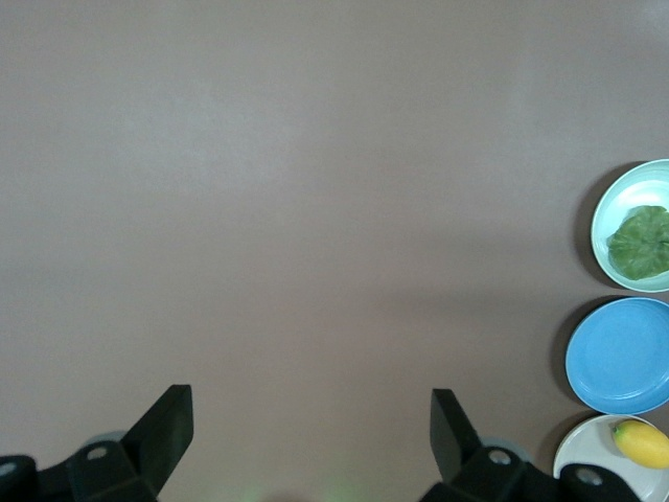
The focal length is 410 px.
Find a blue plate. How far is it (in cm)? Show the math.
Position in the image: (619, 345)
Opposite edges: (617, 300), (617, 413)
Apparent size = 413 - 300 = 113 px
True size ≈ 18.9 cm
Distance from the camera = focal length * true size / apparent size = 410 * 18.9 / 113 = 68.6 cm
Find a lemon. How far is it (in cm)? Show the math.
Position in the image: (642, 443)
Opposite edges: (635, 461), (650, 424)
Apparent size = sqrt((650 - 635)^2 + (461 - 424)^2) = 40 px
True size ≈ 6.3 cm
Distance from the camera = focal length * true size / apparent size = 410 * 6.3 / 40 = 64.6 cm
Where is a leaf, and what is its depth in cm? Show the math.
Position in the image: (640, 245)
Opposite edges: (638, 207), (638, 279)
Apparent size = 279 - 207 = 72 px
True size ≈ 11.0 cm
Distance from the camera = focal length * true size / apparent size = 410 * 11.0 / 72 = 62.6 cm
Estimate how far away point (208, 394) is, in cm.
68.5
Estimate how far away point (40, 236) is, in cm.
64.2
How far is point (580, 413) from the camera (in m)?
0.68
